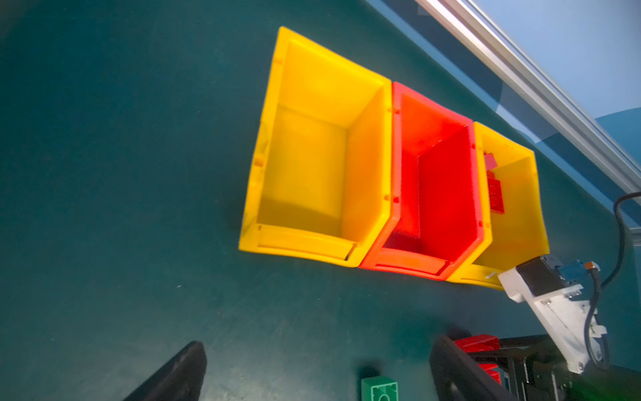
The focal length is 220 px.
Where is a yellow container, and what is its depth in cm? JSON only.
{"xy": [319, 187], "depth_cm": 26.2}
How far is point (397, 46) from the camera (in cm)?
37.0
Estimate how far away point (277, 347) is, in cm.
21.6
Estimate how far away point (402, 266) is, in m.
0.24
